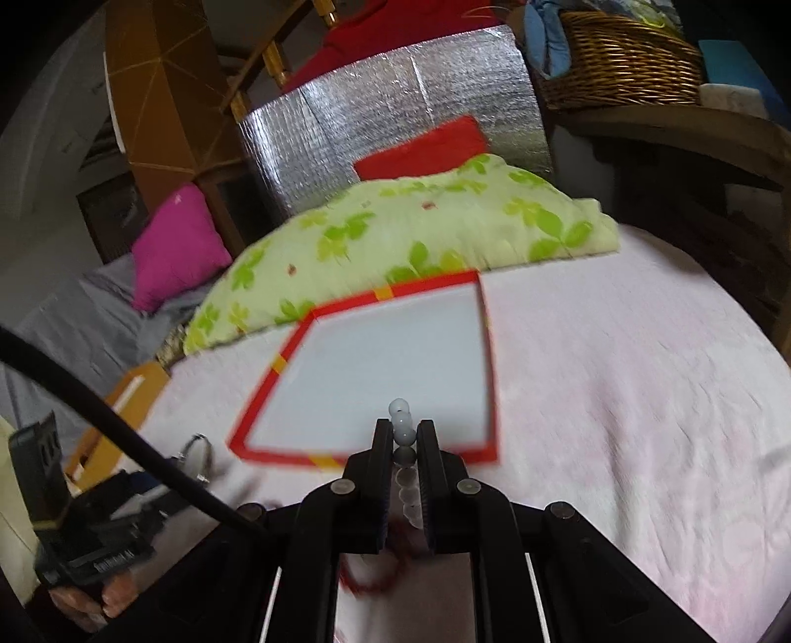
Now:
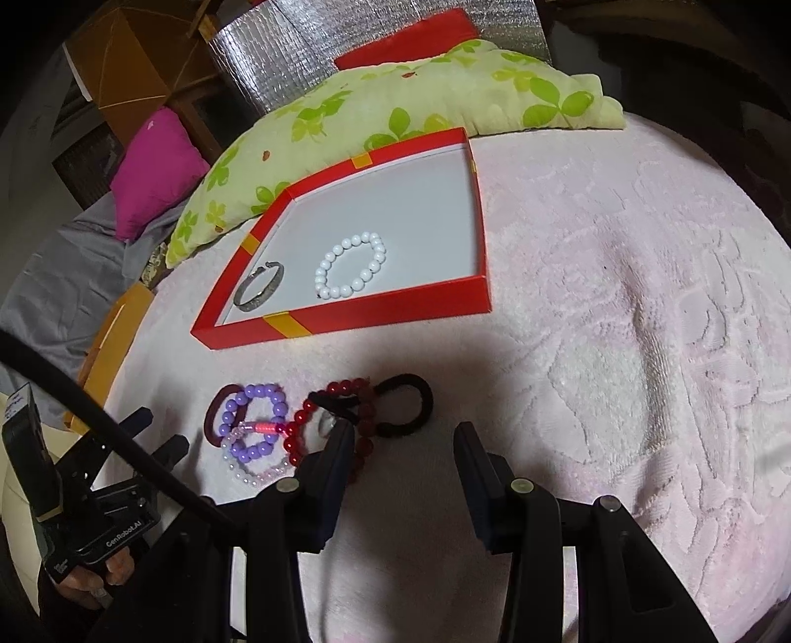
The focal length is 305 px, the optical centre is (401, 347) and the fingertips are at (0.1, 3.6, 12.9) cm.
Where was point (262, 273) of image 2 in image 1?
[291, 397]
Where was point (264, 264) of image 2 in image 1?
[292, 387]
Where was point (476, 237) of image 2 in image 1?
[488, 394]
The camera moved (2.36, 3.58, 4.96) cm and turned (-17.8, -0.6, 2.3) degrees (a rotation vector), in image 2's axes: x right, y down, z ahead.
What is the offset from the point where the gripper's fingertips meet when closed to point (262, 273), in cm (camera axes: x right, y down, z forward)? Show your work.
In image 1: (291, 397)
Lens distortion: too large to triangulate
Depth ≈ 29.7 cm
Right of the camera ≈ -14.9 cm
Down from the camera ≈ -8.0 cm
Offset = (right, down, depth) - fingertips = (-14.9, -8.0, 29.7) - (0.1, 3.6, 12.9) = (-15.0, -11.6, 16.8) cm
Is that point where the fingertips would close? no
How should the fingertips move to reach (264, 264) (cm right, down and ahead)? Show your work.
In image 1: (292, 387)
Lens distortion: too large to triangulate
Depth ≈ 30.8 cm
Right of the camera ≈ -15.4 cm
Down from the camera ≈ -9.4 cm
Offset = (right, down, depth) - fingertips = (-15.4, -9.4, 30.8) - (0.1, 3.6, 12.9) = (-15.5, -13.0, 17.9) cm
Is that point where the fingertips would close? no
